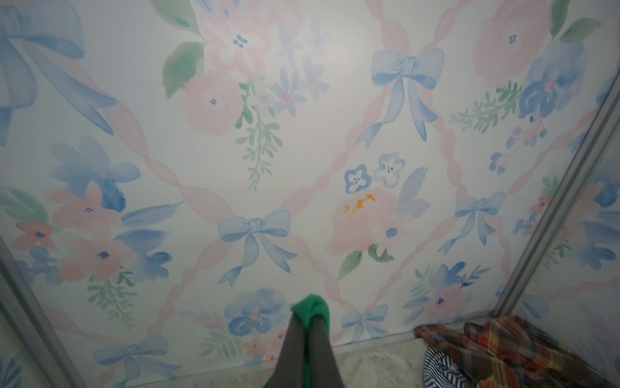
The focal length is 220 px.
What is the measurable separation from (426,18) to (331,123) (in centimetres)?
22.1

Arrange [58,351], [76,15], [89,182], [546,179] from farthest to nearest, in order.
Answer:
1. [546,179]
2. [58,351]
3. [89,182]
4. [76,15]

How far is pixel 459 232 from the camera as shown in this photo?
1.880 ft

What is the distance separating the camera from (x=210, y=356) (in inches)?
20.92

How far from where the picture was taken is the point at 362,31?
0.352 m

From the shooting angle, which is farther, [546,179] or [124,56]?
[546,179]

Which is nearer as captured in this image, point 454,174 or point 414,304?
point 454,174

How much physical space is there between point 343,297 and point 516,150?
53.2cm

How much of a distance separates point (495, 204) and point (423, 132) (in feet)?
1.021

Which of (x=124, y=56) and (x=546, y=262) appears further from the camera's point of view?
(x=546, y=262)

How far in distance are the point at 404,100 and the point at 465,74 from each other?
0.424 feet

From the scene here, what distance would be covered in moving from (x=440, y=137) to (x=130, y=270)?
26.19 inches

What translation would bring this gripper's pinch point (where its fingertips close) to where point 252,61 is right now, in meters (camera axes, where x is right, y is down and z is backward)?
(-0.080, -0.245, -0.238)

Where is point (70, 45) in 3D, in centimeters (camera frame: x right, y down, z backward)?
(-30.4, -18.4, -28.0)

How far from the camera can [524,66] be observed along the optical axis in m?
0.432

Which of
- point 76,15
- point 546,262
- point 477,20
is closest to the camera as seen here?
point 76,15

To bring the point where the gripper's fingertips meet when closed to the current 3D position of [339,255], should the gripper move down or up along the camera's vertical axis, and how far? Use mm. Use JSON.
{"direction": "down", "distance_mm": 78}

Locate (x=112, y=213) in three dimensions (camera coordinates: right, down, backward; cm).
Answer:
(-32.6, 2.6, -36.6)

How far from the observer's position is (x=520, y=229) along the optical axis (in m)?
0.616

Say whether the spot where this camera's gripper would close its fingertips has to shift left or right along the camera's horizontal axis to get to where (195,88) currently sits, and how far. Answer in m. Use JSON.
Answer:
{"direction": "left", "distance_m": 0.165}

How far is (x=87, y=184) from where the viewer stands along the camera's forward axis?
0.341m

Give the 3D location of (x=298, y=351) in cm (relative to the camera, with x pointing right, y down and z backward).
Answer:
(-0.2, 4.7, -7.0)

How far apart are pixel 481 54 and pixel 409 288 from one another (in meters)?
0.532

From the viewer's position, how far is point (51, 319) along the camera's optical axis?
0.407 m

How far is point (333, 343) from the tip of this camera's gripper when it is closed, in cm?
63.2

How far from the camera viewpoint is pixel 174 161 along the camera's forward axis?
359 mm

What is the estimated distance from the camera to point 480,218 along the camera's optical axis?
0.569m
